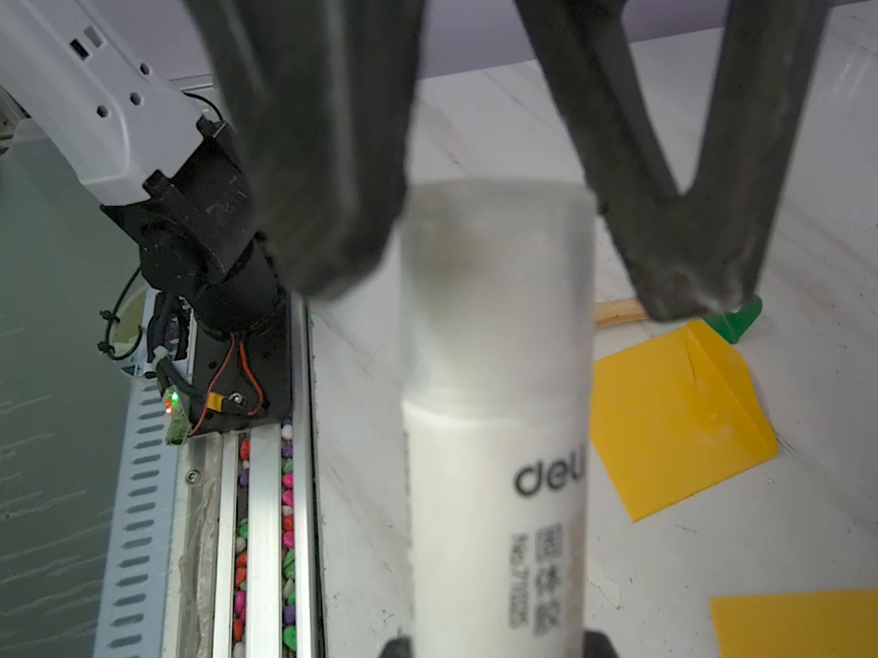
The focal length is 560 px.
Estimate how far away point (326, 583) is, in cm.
35.1
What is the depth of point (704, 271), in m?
0.070
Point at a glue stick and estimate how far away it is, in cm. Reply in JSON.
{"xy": [494, 464], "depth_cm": 6.7}
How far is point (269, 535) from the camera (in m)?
0.369
